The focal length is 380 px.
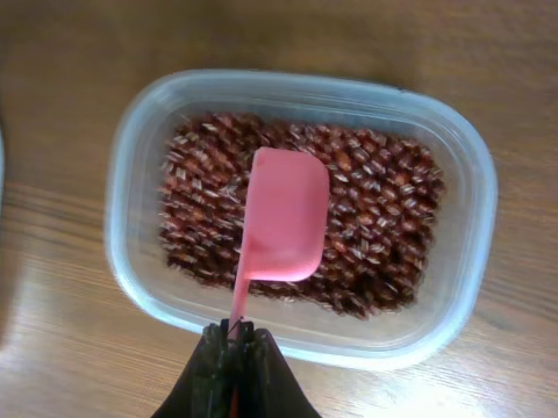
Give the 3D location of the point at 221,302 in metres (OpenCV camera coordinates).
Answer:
(-0.029, 0.047, 0.190)

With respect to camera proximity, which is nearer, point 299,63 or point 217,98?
point 217,98

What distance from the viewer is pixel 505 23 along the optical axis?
21.4 cm

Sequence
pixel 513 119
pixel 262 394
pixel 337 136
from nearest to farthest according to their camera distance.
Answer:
1. pixel 262 394
2. pixel 337 136
3. pixel 513 119

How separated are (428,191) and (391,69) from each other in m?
0.09

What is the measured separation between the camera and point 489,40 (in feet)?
0.71

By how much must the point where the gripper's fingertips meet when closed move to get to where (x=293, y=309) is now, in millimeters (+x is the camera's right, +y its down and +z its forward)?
(16, 16, 99)

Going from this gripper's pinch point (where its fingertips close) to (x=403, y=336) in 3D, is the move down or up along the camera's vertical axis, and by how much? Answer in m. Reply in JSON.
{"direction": "down", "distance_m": 0.020}

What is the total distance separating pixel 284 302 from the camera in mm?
196

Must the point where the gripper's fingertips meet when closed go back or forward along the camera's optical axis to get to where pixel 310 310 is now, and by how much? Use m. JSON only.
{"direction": "forward", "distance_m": 0.098}

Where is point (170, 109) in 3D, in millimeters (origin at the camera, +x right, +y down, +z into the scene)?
(-50, -46, 170)

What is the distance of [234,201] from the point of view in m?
0.19

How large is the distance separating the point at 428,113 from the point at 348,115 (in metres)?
0.03

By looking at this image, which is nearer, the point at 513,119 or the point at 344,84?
the point at 344,84

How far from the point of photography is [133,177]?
0.17m

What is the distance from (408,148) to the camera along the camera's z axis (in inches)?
6.97

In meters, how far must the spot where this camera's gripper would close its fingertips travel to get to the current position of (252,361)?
0.02

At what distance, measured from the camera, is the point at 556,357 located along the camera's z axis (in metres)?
0.22

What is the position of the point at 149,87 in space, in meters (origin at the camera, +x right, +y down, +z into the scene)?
(-0.085, -0.080, 0.240)

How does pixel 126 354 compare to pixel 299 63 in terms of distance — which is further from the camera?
pixel 126 354

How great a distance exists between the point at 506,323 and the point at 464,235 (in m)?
0.10

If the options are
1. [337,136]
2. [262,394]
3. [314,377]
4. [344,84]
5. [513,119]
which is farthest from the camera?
[314,377]

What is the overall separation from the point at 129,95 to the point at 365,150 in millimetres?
159

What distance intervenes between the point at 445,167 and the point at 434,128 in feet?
0.07

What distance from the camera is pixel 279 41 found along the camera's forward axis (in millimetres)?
228

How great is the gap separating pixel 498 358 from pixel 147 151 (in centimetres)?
22.6

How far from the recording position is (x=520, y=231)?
0.22 m
